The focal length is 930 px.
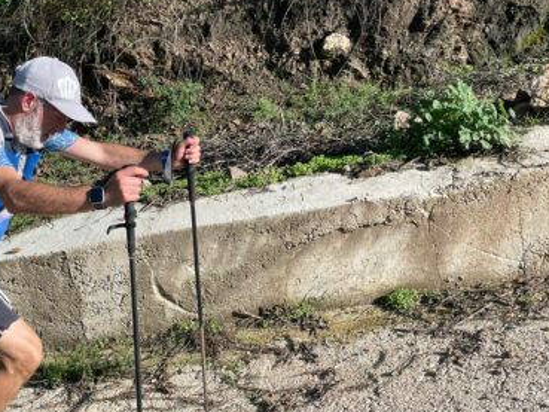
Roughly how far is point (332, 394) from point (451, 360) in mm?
577

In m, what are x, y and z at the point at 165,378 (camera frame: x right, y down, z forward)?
(-0.54, 0.85, 4.55)

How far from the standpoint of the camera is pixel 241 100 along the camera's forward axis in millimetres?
6704

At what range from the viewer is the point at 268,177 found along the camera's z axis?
17.2ft

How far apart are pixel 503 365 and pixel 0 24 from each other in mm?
4743

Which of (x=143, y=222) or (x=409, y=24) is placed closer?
(x=143, y=222)

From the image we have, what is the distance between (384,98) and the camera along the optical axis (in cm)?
642

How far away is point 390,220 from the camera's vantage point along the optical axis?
15.8ft

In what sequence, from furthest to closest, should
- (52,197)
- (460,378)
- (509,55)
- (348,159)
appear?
(509,55), (348,159), (460,378), (52,197)

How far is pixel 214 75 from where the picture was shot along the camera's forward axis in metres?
6.89

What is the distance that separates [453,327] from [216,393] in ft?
3.92

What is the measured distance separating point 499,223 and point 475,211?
143 millimetres

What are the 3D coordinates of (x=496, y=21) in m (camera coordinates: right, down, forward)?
(1.58, -1.32, 6.84)

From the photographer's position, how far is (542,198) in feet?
16.0

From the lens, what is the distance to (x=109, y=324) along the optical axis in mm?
4919

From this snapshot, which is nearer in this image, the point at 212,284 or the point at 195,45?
the point at 212,284

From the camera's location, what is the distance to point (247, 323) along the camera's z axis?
488cm

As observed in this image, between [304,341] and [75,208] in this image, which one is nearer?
[75,208]

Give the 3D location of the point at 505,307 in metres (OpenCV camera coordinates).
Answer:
(1.14, 0.50, 4.73)

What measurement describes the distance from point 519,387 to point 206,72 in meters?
3.66

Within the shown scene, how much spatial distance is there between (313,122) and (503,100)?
120 centimetres

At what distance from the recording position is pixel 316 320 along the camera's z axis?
4829 millimetres

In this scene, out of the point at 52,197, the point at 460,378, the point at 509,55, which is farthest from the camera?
the point at 509,55
